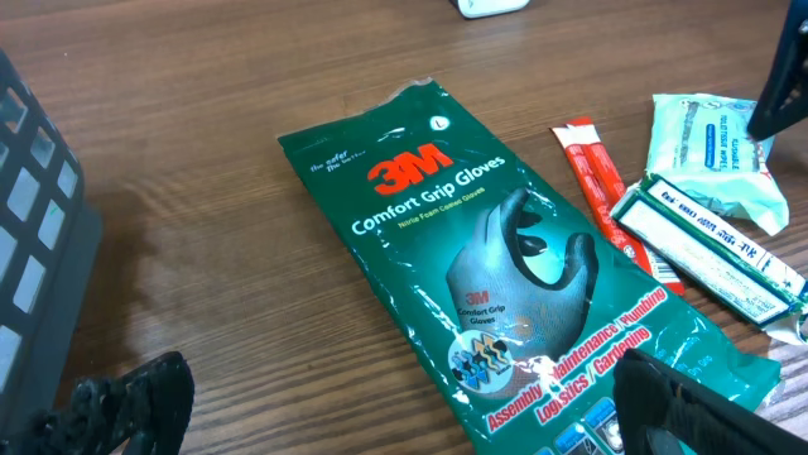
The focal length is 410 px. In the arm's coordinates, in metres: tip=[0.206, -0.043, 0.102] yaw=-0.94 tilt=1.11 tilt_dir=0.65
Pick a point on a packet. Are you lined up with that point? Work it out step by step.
Packet: pixel (520, 302)
Spot straight below the gripper: below the picture
Offset right in the picture ≈ 0.059 m
Offset up in the picture ≈ 0.070 m
Picture right, in the arm's axes = (cos(yaw), sin(yaw)) = (cos(-0.94), sin(-0.94)) = (0.590, -0.808)
Picture up, in the arm's axes = (-sin(yaw), cos(yaw)) = (0.808, 0.590)
Move = offset right × picture right + offset up × picture up = 0.059 × (0.590, -0.808) + 0.070 × (0.808, 0.590) = (0.091, -0.006) m
Goal = tip + move = (0.206, -0.043) + (0.091, -0.006) = (0.297, -0.049) m
Length of the move = √(0.091² + (-0.006)²) = 0.091 m
Lined up (within 0.02 m)? 0.091 ≥ 0.02, so no
